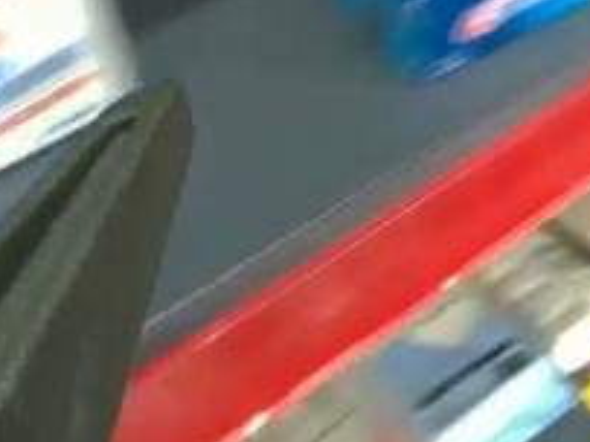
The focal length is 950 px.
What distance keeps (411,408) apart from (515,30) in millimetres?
387

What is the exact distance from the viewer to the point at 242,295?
0.315 meters

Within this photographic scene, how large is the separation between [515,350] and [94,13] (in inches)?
18.05

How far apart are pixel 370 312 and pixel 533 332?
425mm

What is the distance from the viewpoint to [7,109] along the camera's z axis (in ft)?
1.202

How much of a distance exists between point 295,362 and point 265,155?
77 mm

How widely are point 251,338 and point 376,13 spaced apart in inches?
5.72

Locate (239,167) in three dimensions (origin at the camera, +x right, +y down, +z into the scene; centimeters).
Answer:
(-1.8, -1.9, 35.4)

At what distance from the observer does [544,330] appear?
0.724 m

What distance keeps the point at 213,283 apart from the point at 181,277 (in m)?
0.012

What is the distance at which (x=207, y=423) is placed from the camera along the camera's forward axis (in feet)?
1.036

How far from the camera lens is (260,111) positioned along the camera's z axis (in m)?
0.377

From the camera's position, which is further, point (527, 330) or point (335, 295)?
point (527, 330)

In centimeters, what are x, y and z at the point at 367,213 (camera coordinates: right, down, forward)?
(2.6, -0.2, 32.8)

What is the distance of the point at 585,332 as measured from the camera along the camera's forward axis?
0.718 meters

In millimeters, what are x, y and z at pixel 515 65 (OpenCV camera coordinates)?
(86, -60, 363)

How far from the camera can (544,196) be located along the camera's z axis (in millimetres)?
358

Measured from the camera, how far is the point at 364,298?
1.088 ft

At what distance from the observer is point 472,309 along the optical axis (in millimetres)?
745
